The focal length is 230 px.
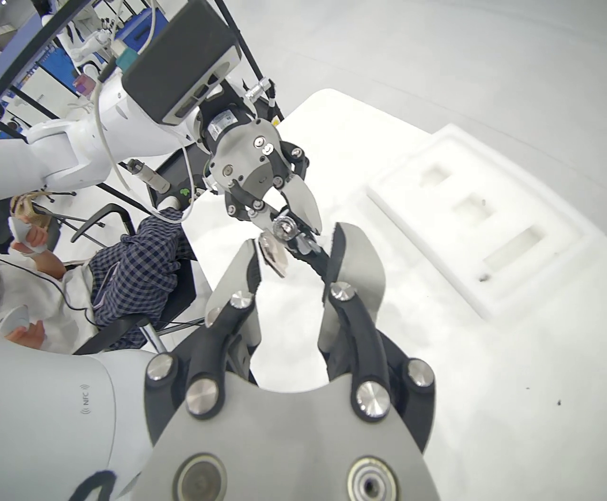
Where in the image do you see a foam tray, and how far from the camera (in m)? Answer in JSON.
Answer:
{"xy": [479, 222], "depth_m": 0.351}

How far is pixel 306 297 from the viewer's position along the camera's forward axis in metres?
0.447

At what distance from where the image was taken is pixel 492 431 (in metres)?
0.273

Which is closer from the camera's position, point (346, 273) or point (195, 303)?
point (346, 273)

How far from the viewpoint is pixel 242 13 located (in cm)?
269.8

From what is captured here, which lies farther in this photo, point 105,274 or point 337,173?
point 105,274

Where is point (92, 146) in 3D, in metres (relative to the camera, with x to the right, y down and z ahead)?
(-0.282, -0.133, 0.299)

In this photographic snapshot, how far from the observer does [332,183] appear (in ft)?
1.715

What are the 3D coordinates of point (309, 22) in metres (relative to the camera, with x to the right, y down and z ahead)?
(0.148, -2.078, 2.002)

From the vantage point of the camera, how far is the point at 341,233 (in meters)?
0.104

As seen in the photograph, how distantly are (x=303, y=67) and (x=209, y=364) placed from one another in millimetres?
2213

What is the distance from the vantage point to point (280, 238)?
167 millimetres

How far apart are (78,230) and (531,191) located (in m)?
1.369

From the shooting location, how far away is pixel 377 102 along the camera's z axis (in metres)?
1.333

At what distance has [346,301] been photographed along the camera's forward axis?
0.271 feet

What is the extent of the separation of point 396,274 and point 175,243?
594mm

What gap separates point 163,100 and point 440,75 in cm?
170.5

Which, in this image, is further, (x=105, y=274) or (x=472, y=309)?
(x=105, y=274)
